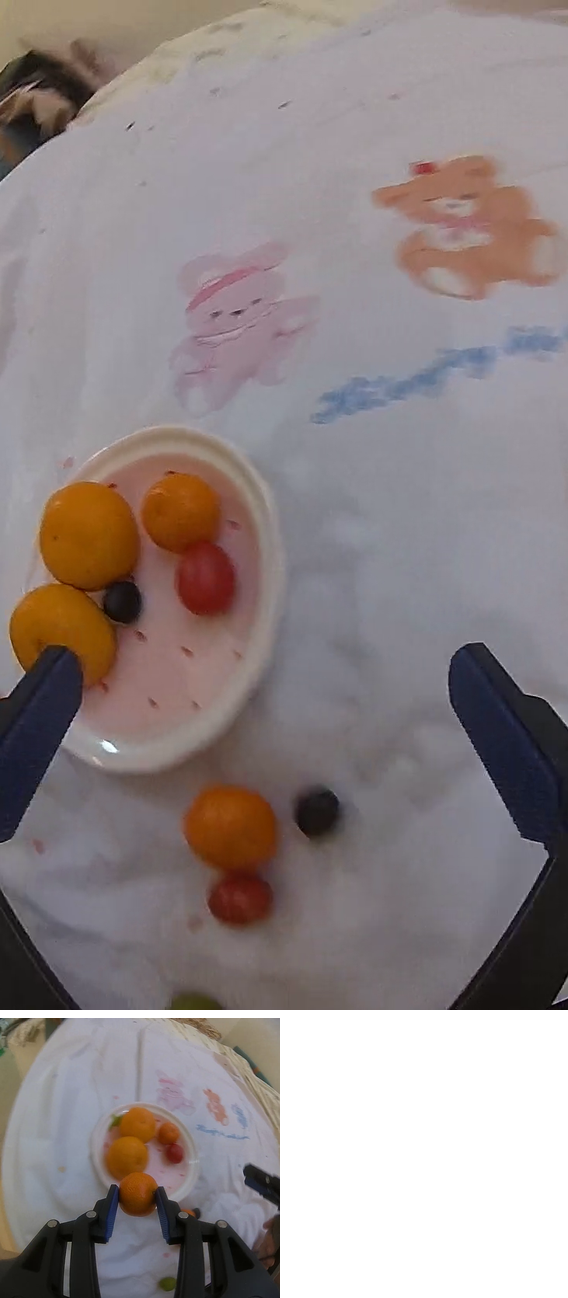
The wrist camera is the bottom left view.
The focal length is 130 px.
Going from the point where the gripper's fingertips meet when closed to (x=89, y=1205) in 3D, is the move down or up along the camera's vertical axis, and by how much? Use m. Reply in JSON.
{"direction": "down", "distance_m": 0.035}

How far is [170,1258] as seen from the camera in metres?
0.178

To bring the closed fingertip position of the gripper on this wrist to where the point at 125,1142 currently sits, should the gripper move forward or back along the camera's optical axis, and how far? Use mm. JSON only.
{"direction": "forward", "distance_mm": 44}

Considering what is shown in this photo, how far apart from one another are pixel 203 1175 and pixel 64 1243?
0.274 m

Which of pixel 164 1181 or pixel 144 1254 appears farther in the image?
pixel 164 1181

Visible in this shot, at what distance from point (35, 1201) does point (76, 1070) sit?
0.257m

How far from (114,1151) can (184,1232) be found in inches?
5.34

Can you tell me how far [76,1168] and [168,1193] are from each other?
0.501 feet

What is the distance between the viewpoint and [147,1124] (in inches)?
7.95

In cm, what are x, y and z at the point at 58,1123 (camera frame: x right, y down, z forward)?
(-12.3, -5.2, 16.9)

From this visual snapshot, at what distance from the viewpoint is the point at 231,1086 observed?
1.543 feet

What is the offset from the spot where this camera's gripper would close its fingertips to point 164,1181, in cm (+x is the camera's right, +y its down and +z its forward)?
(4.7, 0.9, 10.3)

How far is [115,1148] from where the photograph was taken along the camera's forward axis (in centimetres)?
17.4

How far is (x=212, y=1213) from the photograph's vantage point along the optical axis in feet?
0.792

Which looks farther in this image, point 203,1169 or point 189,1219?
point 203,1169

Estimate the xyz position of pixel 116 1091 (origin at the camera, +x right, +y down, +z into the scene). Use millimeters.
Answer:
(-49, -139, 249)

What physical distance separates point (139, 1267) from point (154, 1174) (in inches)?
6.50

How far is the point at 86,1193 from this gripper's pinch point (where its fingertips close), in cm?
8.5

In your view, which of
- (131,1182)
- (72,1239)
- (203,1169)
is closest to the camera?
(72,1239)

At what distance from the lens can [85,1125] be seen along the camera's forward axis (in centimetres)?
20.1

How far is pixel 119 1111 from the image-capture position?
0.224 metres

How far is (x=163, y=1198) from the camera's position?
0.097m

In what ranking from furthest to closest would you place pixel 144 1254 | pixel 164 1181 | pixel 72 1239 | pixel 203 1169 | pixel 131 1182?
pixel 203 1169
pixel 164 1181
pixel 144 1254
pixel 131 1182
pixel 72 1239

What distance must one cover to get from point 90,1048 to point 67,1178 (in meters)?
0.336

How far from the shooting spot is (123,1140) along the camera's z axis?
0.179m

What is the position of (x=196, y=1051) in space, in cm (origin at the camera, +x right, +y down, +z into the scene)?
(30.7, -56.2, 48.3)

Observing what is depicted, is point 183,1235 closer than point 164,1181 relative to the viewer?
Yes
